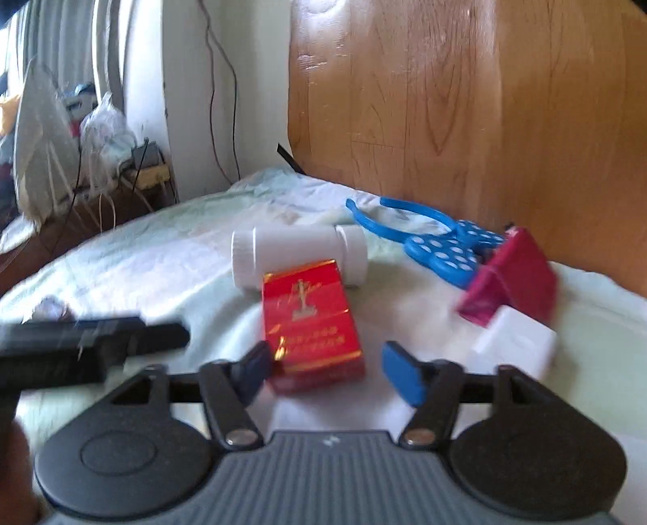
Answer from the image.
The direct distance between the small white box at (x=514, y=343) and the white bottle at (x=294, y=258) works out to 6.2 in.
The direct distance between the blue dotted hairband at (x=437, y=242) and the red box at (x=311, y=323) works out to 7.1 in.
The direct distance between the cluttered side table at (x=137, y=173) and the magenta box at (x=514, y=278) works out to 30.3 in.
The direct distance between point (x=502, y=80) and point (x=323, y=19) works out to 11.8 in.
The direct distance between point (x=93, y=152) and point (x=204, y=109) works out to 12.1 in.
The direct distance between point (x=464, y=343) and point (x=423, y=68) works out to 13.0 in.
